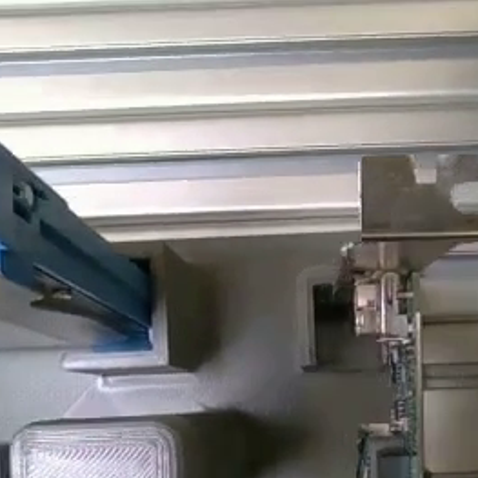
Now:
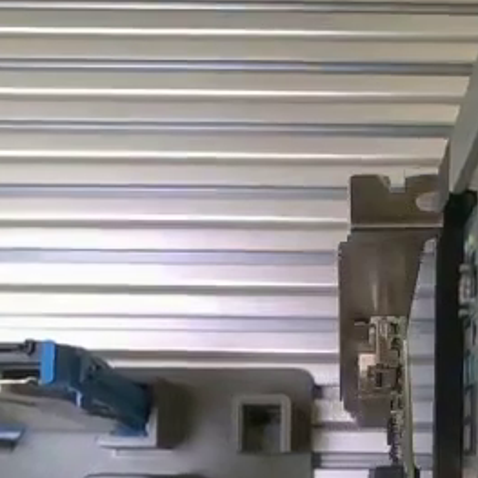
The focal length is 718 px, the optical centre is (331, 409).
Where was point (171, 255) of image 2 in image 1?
[169, 57]
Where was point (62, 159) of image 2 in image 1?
out of view
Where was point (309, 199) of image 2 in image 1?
out of view
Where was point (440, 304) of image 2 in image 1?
out of view
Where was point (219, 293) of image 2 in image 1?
[250, 115]
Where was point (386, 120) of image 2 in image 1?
out of view
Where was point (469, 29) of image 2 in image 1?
out of view
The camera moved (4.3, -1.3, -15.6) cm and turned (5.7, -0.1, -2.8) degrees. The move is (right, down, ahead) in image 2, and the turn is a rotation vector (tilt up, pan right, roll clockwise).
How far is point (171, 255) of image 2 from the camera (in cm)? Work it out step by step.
Match in image 1: (169, 57)
Lens distortion: small
Corrected for the turn = (169, 57) rotated by (-5.7, 0.1, 2.8) degrees = (192, 135)
Shift in y = 135 - 255 = -120 px
Pixels from centre = 135 - 409 = -274 px
Depth = (focal length · move down - pixels from centre · move ahead) / shift = (718 · (-1.3) - (-274) · (-15.6)) / (-120) = (-933.4 - 4274.4) / (-120) = -5207.8 / (-120) = 43.4 cm
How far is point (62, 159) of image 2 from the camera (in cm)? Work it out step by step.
Match in image 1: out of view, so can't triangulate
Depth by eye ≈ 43.6 cm
